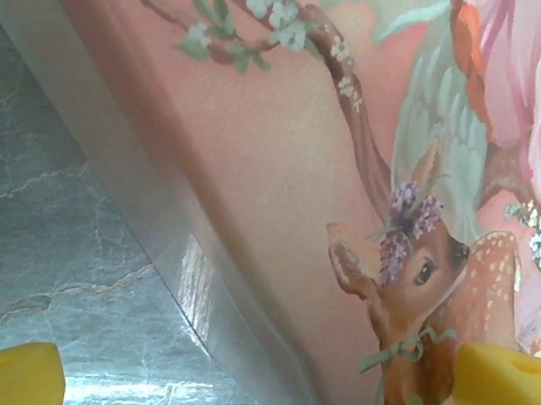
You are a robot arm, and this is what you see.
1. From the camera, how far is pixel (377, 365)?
about 84 mm
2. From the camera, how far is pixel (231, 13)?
about 61 mm
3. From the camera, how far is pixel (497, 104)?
about 90 mm
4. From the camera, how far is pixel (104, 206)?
about 134 mm
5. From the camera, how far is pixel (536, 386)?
about 74 mm
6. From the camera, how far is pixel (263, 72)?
about 65 mm
